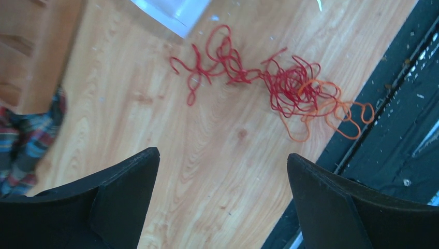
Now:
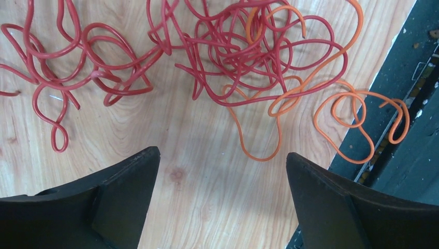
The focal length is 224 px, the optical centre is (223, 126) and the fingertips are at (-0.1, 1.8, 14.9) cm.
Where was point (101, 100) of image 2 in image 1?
[217, 85]
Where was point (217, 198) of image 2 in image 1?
[260, 153]
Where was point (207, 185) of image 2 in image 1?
[257, 144]
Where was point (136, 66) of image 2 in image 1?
[240, 73]
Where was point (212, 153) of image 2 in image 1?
[265, 124]
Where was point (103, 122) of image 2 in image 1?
[213, 96]
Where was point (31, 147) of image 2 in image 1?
[169, 102]
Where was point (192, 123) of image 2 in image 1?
[259, 106]
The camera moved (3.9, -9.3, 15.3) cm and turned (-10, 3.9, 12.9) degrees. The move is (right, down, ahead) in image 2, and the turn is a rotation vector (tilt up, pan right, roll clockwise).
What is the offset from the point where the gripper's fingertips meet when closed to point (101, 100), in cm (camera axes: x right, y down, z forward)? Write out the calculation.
Match in image 1: (217, 85)
Lens distortion: small
With the camera's turn undone = (217, 85) rotated by (10, -3.9, -12.9) degrees = (187, 47)
Parallax in x = 187 − 101 = 86 px
Pixels from centre = 187 − 223 = -36 px
Depth = (focal length × move right − pixels from centre × move ahead) / parallax = (224 × 3.9 − (-36) × 15.3) / 86 = (873.6 − (-550.8)) / 86 = 1424.4 / 86 = 16.6 cm
Right of the camera = (x − centre x) × depth / focal length = (101 − 223) × 16.6 / 224 = -9.0 cm
Down from the camera = (y − centre y) × depth / focal length = (100 − 126) × 16.6 / 224 = -1.9 cm
Offset = (right, down, depth) − fingertips = (-9.0, -1.9, 16.6) − (-0.1, 1.8, 14.9) = (-8.9, -3.7, 1.7) cm
Between the fingers? no
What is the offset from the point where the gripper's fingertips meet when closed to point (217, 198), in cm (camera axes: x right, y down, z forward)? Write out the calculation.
Match in image 1: (260, 153)
Lens distortion: small
With the camera's turn undone = (260, 153) rotated by (10, -3.9, -12.9) degrees = (245, 107)
Parallax in y = 107 − 198 = -91 px
Pixels from centre = 107 − 126 = -19 px
Depth = (focal length × move down − pixels from centre × move ahead) / parallax = (224 × (-9.3) − (-19) × 15.3) / (-91) = (-2083.2 − (-290.7)) / (-91) = -1792.5 / (-91) = 19.7 cm
Right of the camera = (x − centre x) × depth / focal length = (217 − 223) × 19.7 / 224 = -0.5 cm
Down from the camera = (y − centre y) × depth / focal length = (198 − 126) × 19.7 / 224 = 6.3 cm
Offset = (right, down, depth) − fingertips = (-0.5, 6.3, 19.7) − (-0.1, 1.8, 14.9) = (-0.4, 4.5, 4.8) cm
Between the fingers? no
